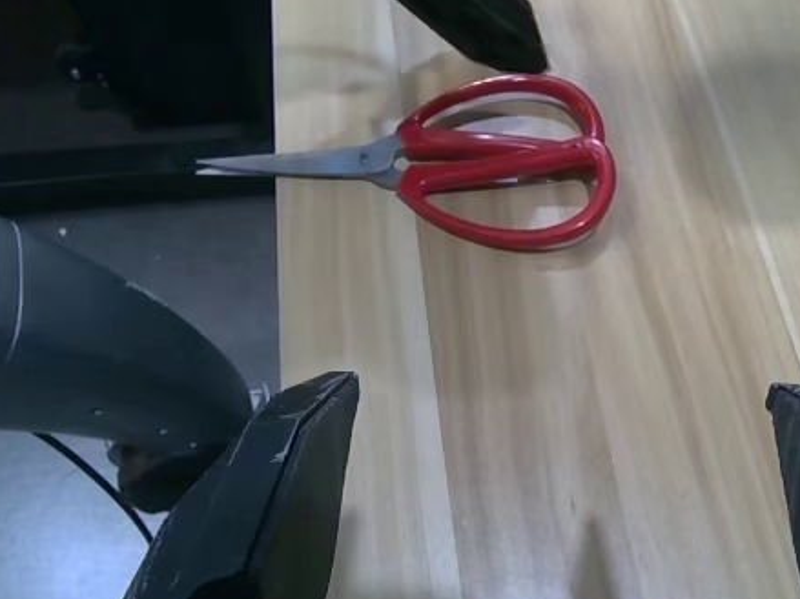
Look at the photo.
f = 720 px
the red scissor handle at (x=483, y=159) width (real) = 7 cm
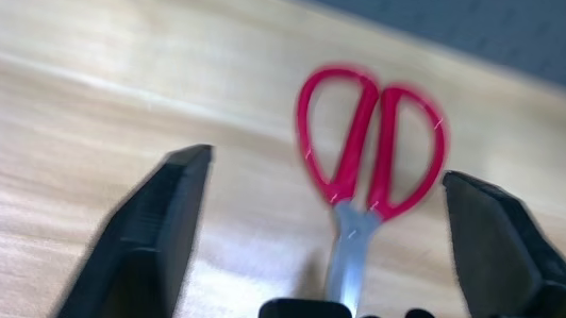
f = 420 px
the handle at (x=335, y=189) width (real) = 4 cm
